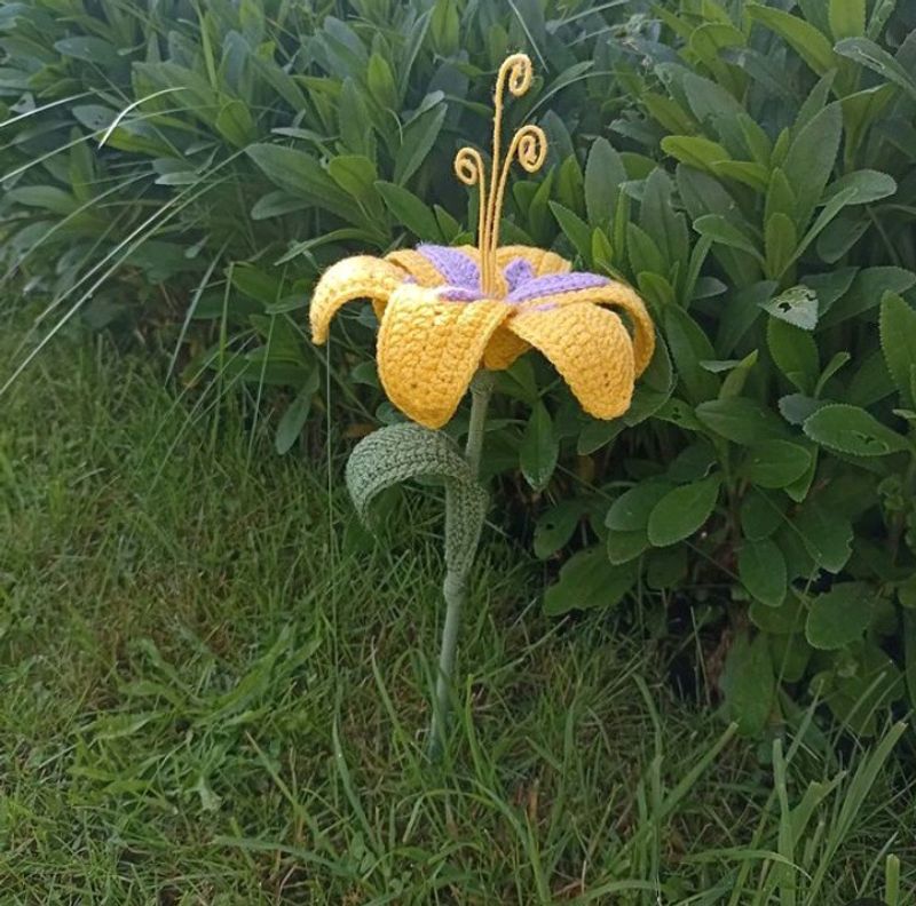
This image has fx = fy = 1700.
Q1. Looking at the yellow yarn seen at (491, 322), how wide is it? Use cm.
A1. Around 18.4 centimeters, I'd say.

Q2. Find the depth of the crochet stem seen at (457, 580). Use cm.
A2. The crochet stem seen at (457, 580) sits about 97.3 centimeters away.

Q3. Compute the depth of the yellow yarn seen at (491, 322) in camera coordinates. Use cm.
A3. I'd estimate 83.3 centimeters.

